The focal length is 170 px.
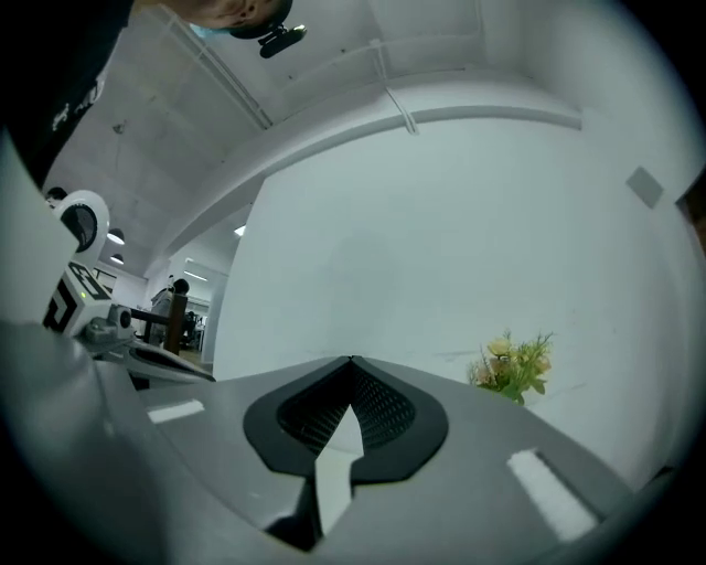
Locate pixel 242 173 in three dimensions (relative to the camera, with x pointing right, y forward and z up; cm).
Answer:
(-105.9, 126.7, 100.0)

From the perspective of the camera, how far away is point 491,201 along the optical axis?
0.429 metres

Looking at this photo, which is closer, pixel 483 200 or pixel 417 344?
pixel 417 344

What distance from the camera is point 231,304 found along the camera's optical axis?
0.718 meters

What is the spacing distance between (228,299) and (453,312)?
3.149ft

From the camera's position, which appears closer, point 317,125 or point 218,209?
point 317,125

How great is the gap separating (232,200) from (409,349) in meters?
1.852

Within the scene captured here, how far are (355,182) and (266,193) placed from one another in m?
0.680

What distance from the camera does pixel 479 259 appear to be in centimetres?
39.2

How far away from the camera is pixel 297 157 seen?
0.969 metres

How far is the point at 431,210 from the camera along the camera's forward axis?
1.631 feet

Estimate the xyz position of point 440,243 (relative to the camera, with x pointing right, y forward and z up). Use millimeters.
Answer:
(257, 450, 102)

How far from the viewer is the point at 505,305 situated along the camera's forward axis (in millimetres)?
330

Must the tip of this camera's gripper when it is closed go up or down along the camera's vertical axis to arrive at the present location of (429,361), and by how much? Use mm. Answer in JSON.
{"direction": "down", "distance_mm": 148}

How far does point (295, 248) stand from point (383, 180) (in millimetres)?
460

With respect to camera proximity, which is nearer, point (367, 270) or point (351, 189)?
point (367, 270)

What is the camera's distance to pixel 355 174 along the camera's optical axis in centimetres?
69.7

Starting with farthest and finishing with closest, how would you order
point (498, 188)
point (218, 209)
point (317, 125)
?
point (218, 209), point (317, 125), point (498, 188)

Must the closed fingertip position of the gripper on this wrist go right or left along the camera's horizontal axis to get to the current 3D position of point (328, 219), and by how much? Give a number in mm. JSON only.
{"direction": "left", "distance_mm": 93}

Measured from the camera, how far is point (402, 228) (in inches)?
20.14

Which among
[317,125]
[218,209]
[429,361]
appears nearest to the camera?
[429,361]

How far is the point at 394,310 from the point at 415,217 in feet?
1.010

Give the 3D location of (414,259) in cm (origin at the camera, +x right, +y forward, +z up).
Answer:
(17.7, 46.3, 5.3)

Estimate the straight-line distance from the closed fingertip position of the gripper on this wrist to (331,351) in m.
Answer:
0.384

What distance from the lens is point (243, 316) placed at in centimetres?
65.1

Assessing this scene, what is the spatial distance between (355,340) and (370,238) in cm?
32.2

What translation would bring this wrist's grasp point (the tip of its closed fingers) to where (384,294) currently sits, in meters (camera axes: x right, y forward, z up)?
(0.095, 0.354, 0.009)
